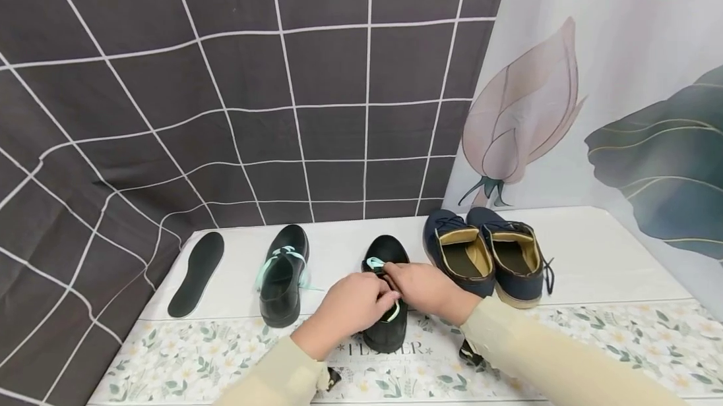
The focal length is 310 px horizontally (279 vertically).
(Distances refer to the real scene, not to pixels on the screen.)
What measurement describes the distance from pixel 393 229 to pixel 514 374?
0.378m

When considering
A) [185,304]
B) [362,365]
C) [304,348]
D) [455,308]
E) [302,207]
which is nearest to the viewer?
[304,348]

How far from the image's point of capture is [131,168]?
0.527 metres

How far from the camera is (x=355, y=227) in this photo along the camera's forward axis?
724mm

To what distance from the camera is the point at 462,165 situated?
66.7 cm

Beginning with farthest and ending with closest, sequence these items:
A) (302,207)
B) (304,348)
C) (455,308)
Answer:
(302,207), (455,308), (304,348)

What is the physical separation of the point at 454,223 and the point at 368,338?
317mm

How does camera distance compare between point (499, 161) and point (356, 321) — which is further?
point (499, 161)

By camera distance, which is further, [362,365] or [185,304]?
[185,304]

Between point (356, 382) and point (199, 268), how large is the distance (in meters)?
0.428

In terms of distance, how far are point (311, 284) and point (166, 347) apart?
0.949ft

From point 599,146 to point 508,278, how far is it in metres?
0.354

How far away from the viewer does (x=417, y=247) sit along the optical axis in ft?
2.192

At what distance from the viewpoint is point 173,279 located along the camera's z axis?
0.630m

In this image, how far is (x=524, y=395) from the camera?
0.453 metres

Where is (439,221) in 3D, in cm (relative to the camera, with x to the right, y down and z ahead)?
(16.5, 4.5, 67.6)

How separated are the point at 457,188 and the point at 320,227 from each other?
32.6cm

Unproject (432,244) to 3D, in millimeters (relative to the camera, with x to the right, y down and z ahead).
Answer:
(140, 92, 629)

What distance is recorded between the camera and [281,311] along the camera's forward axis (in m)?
0.536

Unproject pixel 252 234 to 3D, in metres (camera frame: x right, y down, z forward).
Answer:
(-0.266, 0.086, 0.732)

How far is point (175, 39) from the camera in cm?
41.4

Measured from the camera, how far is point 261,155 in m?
0.606

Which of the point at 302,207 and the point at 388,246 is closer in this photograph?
the point at 388,246
